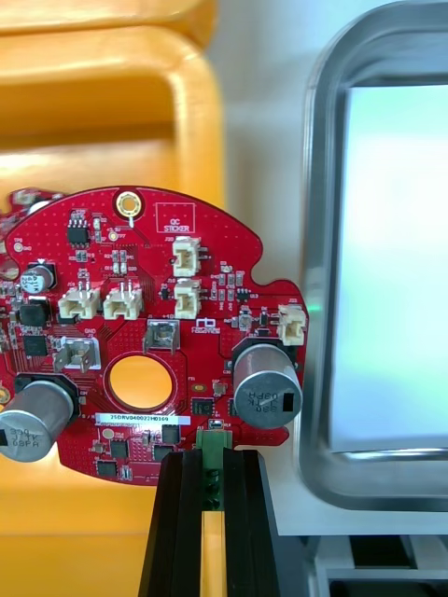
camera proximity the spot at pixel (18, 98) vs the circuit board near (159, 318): circuit board near (159, 318)
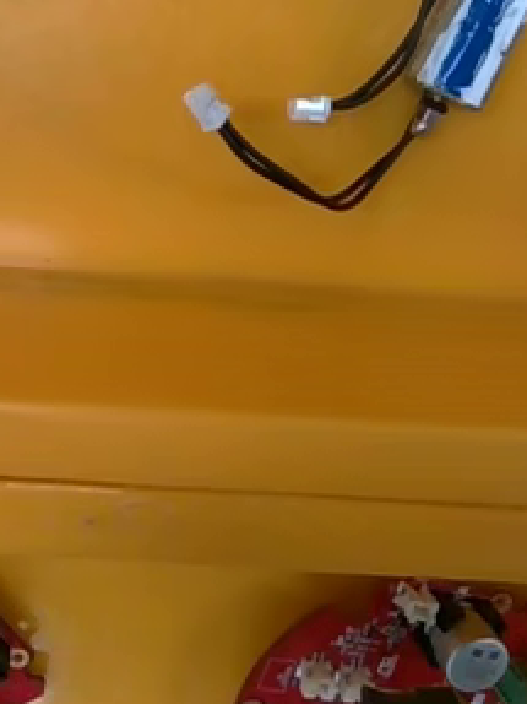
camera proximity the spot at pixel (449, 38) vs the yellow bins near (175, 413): yellow bins near (175, 413)
